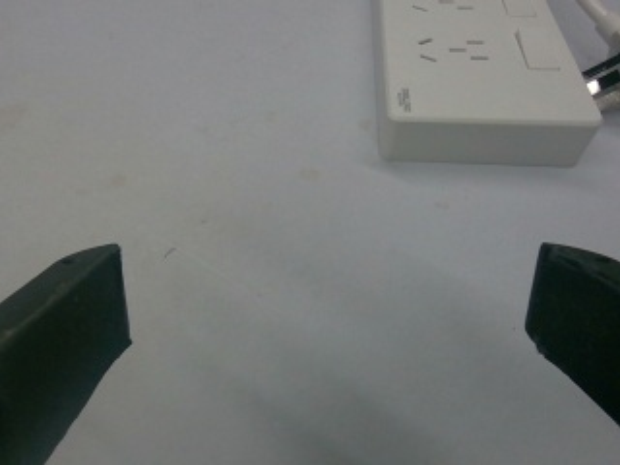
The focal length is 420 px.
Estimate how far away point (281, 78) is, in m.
0.235
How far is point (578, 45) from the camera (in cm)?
23.5
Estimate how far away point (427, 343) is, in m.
0.145
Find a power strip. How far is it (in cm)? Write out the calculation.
Position in the image: (485, 99)
Edge pixels: (378, 83), (584, 83)
Apparent span = 584 − 378 = 206 px
True span ≈ 8.7 cm
Depth = focal length × true span ÷ apparent span = 420 × 8.7 ÷ 206 = 17.7 cm
